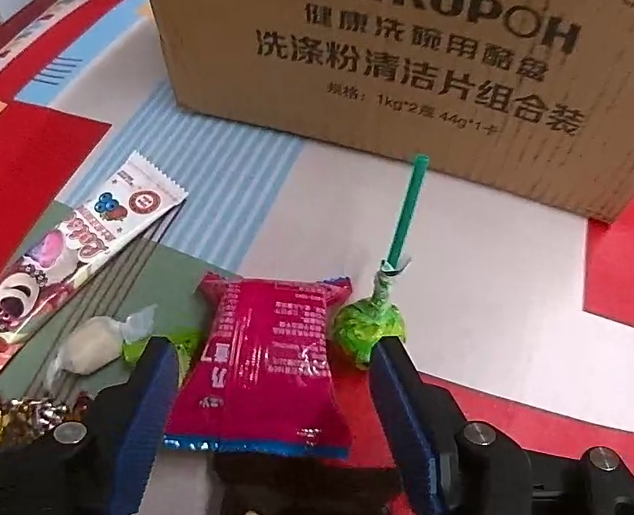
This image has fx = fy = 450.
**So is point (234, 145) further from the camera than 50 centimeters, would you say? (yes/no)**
no

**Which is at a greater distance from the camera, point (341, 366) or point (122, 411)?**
point (341, 366)

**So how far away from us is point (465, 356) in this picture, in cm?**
16.3 centimeters

